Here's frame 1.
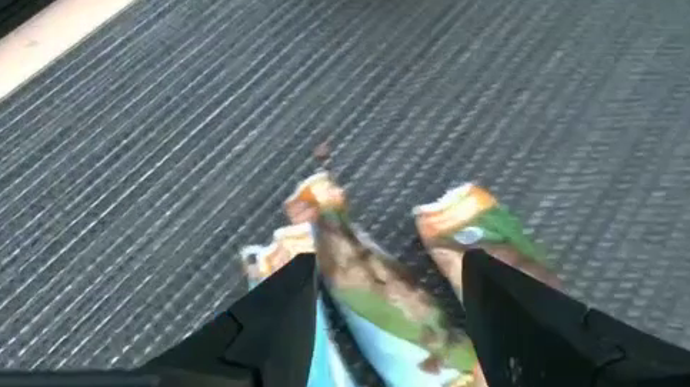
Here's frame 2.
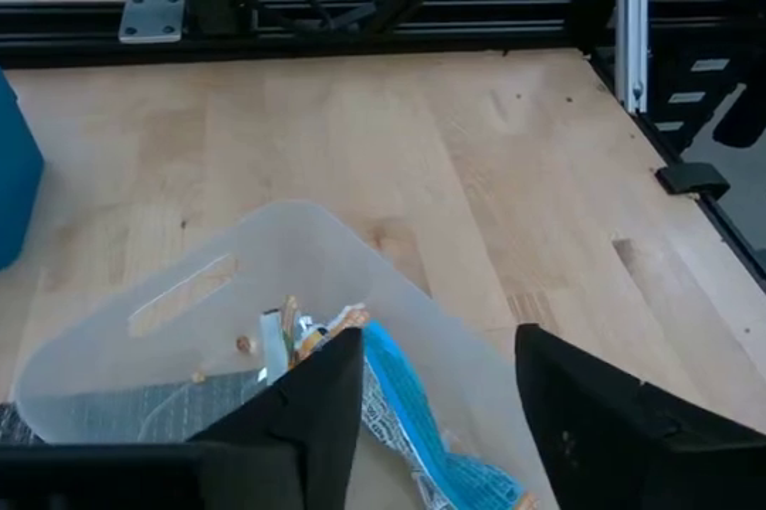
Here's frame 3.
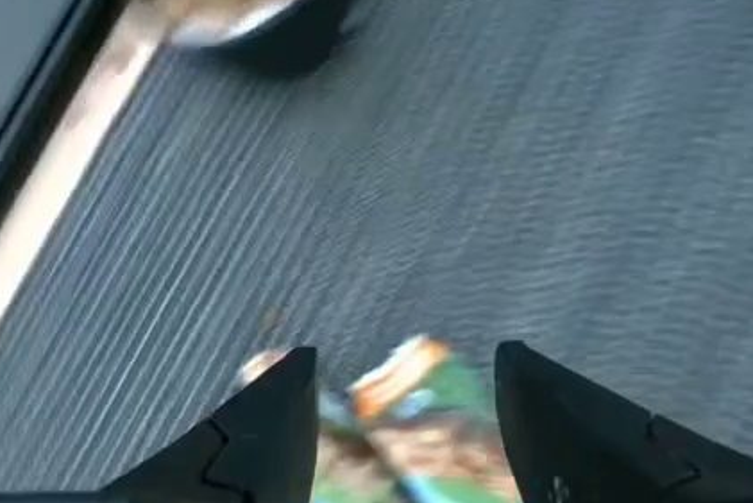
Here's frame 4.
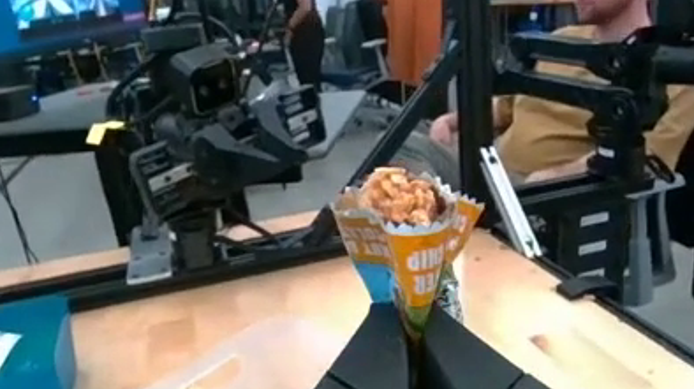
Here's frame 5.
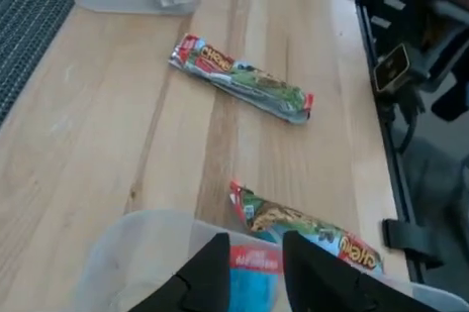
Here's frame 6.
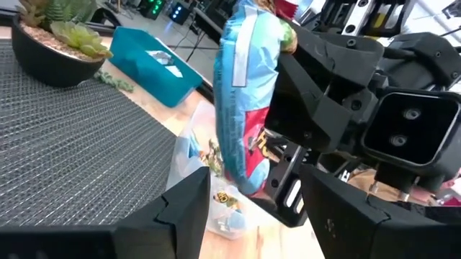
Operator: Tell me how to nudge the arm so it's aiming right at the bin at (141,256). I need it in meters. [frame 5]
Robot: 0.063m left / 0.058m down
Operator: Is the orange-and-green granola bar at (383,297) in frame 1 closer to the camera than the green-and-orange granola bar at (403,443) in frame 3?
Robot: yes
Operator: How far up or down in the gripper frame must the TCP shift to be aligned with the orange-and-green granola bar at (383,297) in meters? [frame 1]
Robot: 0.037m down
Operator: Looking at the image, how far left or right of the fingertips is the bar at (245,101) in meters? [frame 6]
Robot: 0.005m left
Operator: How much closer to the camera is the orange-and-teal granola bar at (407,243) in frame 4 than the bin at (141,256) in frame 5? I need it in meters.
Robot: 0.113m
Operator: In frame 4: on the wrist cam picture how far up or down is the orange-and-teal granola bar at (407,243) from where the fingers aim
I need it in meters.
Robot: 0.020m up
